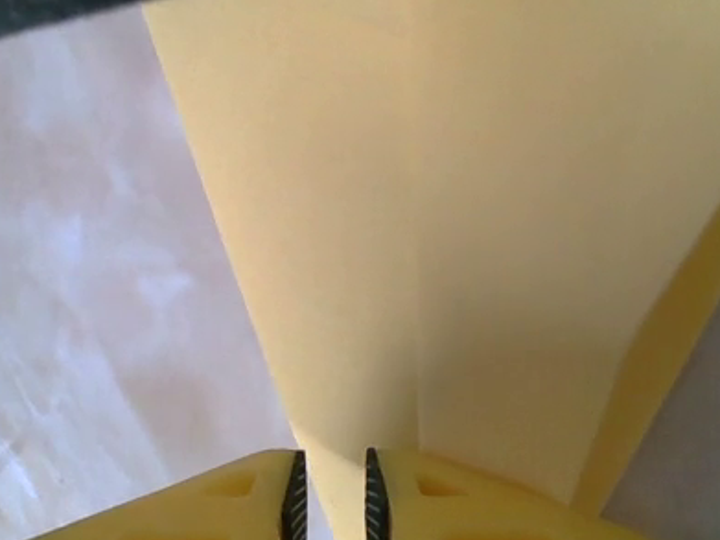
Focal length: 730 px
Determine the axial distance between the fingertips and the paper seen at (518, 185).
0.6 cm.
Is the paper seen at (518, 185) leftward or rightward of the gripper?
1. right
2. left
1.
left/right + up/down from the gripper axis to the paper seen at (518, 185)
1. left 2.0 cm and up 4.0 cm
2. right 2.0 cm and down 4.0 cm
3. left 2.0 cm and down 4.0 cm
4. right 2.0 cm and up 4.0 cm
4.
